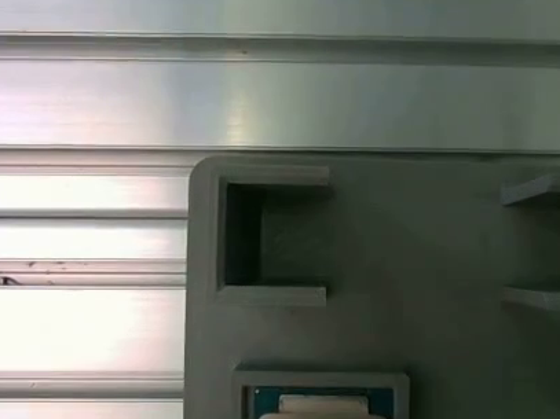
### Let me know whether the surface at <204, 57> is farther from the camera than 0.13 m.
yep

### Depth to the surface at <548, 113>, please. Use metres.
0.189 m

### Tell me how far into the scene the surface at <164, 106> sits, measured from the camera. Use metres.
0.200 m

### What's the distance from my viewpoint to the surface at <171, 136> in metres?
0.199 m

### the depth at the surface at <391, 84> in metres?
0.194 m

### Distance of the surface at <501, 367> from the lens in metres?
0.178 m

### Check: the surface at <317, 254> nearer than 0.3 m to camera?
yep

